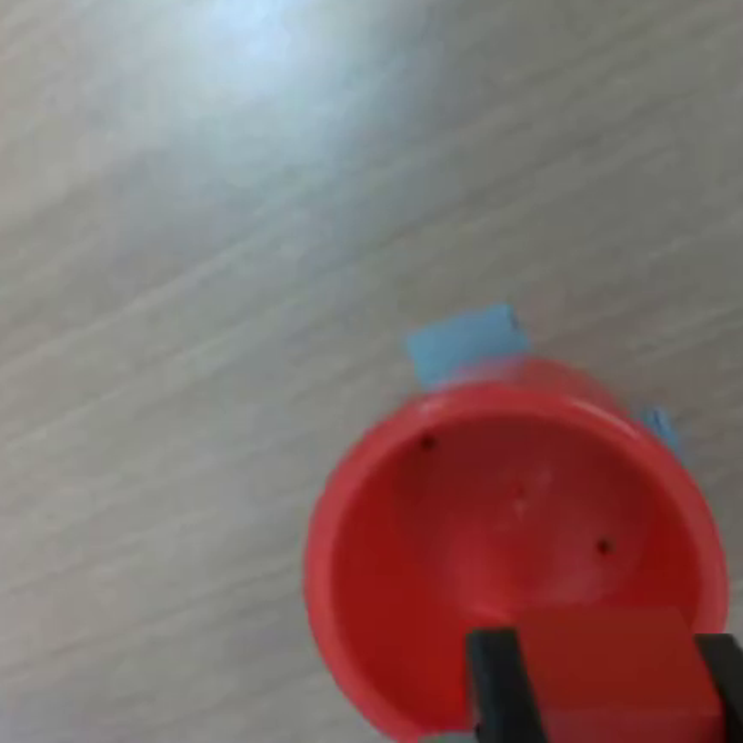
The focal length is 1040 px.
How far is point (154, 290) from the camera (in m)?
0.315
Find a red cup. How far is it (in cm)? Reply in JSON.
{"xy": [511, 493], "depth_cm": 30.6}
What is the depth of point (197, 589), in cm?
33.2
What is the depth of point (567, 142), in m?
0.289
